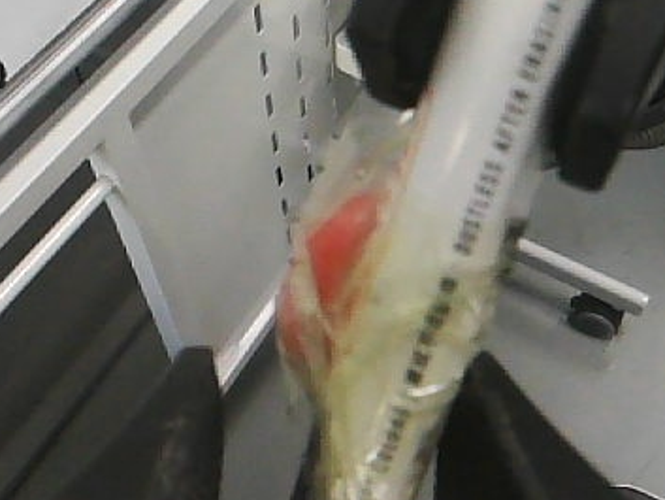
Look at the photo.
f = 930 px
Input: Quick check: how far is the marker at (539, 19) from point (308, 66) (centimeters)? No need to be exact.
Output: About 61 cm.
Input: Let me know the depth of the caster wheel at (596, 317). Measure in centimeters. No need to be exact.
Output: Its depth is about 124 cm.
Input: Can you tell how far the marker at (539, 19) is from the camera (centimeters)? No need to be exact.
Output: Roughly 9 cm.
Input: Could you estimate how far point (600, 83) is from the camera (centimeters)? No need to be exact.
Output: Somewhere near 9 cm.
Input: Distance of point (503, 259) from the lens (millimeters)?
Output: Estimated at 99 mm.
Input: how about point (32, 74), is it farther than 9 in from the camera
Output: Yes.
